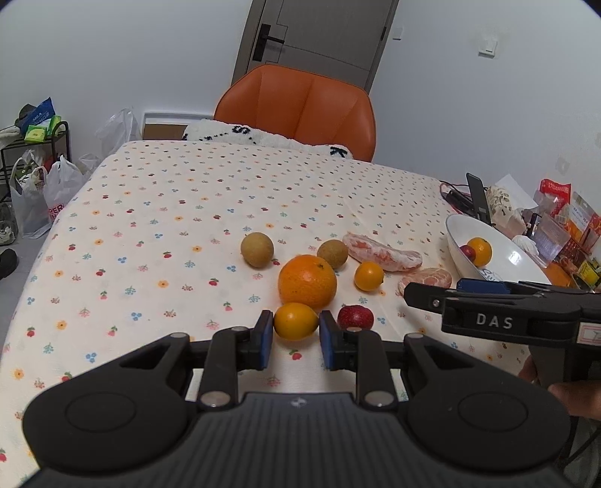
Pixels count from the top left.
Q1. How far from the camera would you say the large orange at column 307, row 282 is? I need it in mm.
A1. 181 mm

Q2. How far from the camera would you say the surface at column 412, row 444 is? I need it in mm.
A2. 43 mm

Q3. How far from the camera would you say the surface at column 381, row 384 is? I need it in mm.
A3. 66 mm

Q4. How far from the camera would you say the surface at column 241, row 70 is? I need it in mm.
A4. 1346 mm

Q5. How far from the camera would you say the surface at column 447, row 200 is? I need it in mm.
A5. 531 mm

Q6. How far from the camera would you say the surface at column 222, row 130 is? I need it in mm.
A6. 697 mm

